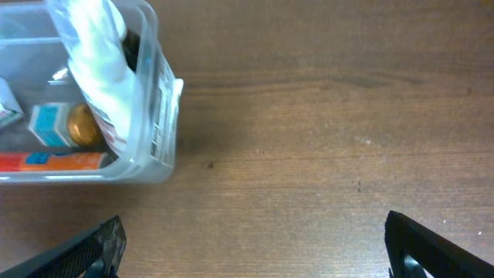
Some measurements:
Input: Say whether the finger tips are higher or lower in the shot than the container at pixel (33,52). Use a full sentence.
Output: The finger tips are lower in the shot.
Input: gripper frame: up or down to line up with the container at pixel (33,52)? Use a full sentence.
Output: To aim directly at the container at pixel (33,52), the end effector must shift, in its own frame, up.
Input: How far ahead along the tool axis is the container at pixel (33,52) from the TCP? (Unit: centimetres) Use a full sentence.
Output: The axial distance from the jaws to the container at pixel (33,52) is 16.8 centimetres.
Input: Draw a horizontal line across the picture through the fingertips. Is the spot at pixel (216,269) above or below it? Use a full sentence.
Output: In the picture, the spot at pixel (216,269) is below the fingertips.
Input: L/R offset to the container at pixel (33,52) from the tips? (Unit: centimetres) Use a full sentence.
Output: The arm's lateral step to align the jaws with the container at pixel (33,52) is 19.6 centimetres to the left.
